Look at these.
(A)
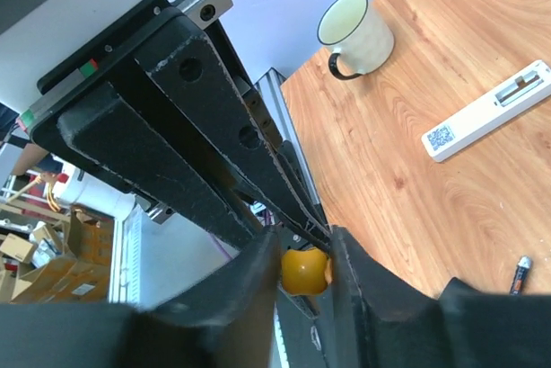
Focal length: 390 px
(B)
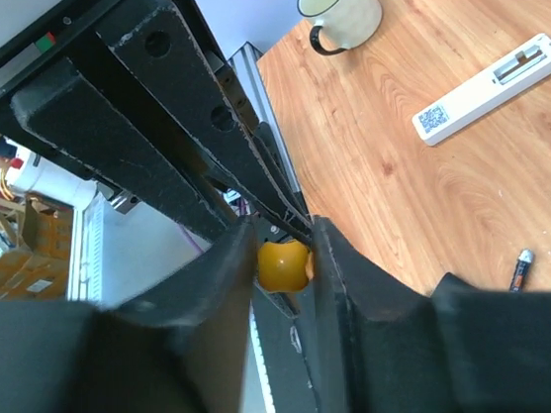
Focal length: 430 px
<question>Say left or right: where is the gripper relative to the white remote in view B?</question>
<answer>left</answer>
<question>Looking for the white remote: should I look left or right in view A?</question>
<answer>right</answer>
